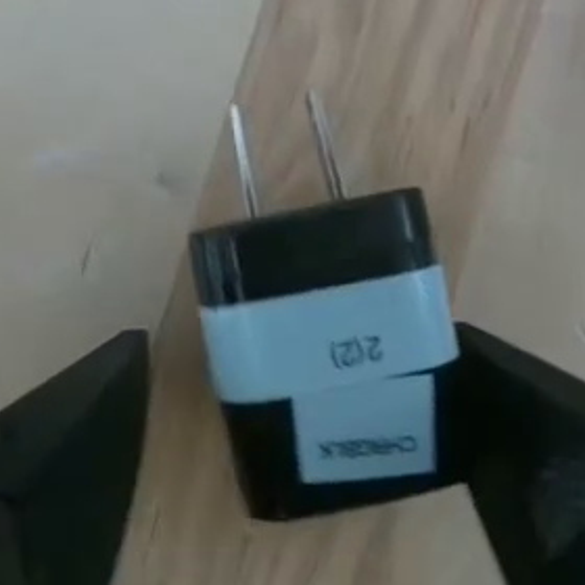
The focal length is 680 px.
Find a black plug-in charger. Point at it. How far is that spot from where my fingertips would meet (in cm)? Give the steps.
Where the fingertips would meet: at (300, 350), depth ≈ 11.0 cm
Black plug-in charger: at (333, 352), depth ≈ 8.2 cm
Ahead = object depth − fingertip depth = 8.2 − 11.0 = -2.8 cm
Right of the fingertips ≈ 0.1 cm
Down from the fingertips ≈ -0.5 cm
Straight-line distance = √(ahead² + right² + down²) = √((-2.8)² + 0.1² + (-0.5)²) = 2.8 cm
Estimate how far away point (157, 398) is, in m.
0.12
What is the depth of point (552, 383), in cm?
8.2
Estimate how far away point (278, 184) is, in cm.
11.7
